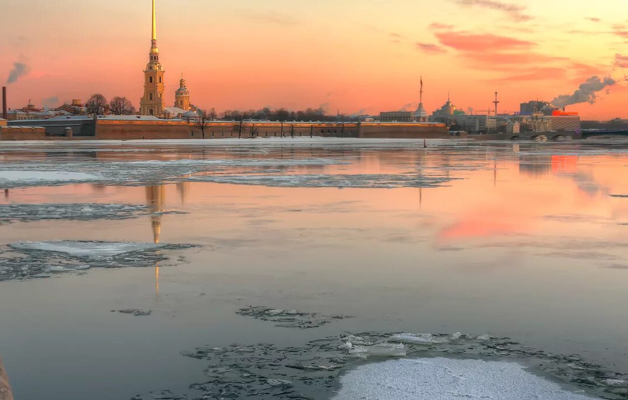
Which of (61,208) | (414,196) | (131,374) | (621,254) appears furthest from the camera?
(414,196)

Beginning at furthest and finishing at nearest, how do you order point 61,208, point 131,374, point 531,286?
1. point 61,208
2. point 531,286
3. point 131,374

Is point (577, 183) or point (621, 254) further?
point (577, 183)

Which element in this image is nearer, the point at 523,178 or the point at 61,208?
the point at 61,208

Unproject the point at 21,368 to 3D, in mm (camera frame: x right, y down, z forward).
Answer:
(-2133, 1227, 6271)

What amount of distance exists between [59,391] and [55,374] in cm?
41

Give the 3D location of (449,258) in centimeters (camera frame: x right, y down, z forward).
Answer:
(182, 80, 1174)

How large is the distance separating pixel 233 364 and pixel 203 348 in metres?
0.52

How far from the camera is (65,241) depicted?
514 inches

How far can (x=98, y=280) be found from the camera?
9.91m

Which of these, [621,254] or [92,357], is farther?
[621,254]

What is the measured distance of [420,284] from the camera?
9866mm

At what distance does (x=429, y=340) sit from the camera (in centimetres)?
731

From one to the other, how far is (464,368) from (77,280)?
5144mm

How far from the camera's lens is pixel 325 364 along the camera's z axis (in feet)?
21.5

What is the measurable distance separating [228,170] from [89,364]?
2838 cm

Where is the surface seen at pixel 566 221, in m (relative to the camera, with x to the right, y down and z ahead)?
(4.72, 0.42, 16.46)

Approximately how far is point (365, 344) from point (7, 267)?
17.8ft

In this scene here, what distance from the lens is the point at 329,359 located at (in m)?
6.71

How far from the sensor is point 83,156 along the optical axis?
171 ft

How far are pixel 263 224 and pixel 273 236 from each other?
174cm

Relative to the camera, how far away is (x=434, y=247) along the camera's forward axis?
12802mm

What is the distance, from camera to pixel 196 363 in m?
6.52
